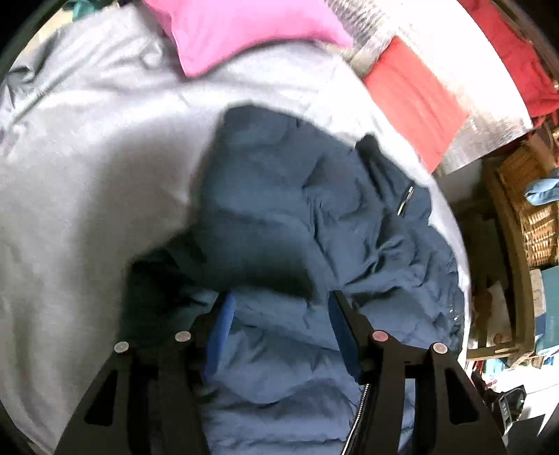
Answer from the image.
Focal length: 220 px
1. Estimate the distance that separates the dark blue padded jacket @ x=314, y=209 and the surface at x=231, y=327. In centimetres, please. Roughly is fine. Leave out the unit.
10
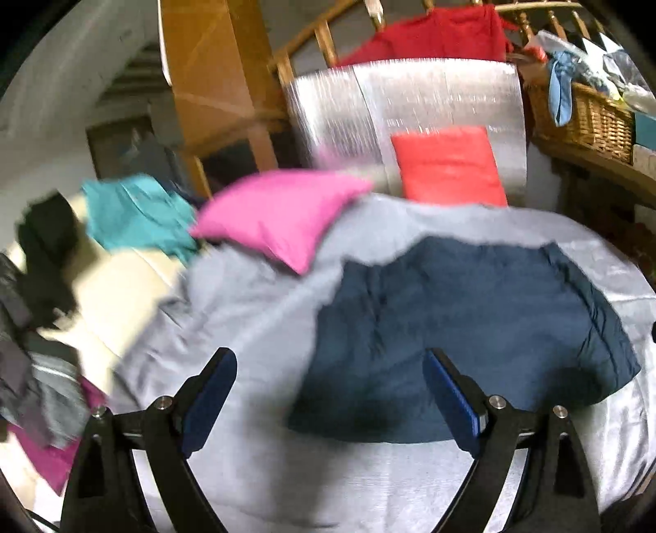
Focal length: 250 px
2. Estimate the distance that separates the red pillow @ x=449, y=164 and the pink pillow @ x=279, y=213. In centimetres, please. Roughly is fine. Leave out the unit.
65
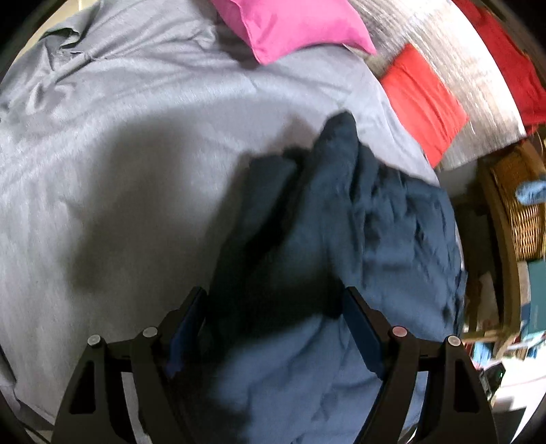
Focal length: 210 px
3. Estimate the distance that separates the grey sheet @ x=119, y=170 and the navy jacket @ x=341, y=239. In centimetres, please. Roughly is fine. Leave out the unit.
17
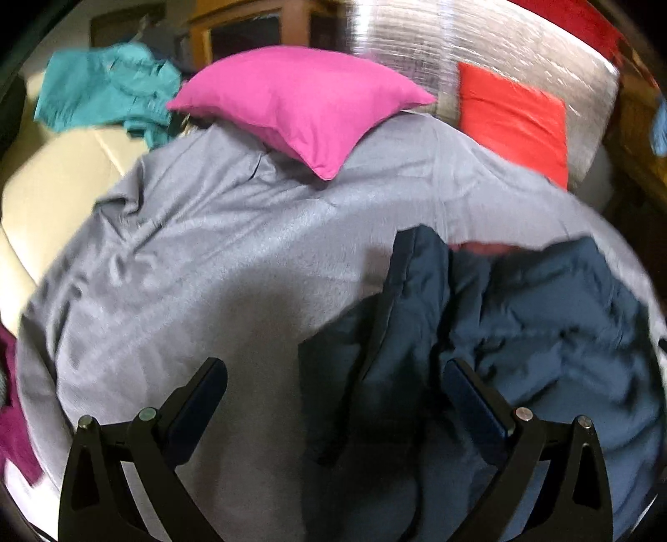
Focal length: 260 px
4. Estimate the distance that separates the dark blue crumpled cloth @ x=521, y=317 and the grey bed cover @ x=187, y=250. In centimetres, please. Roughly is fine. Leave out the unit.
33
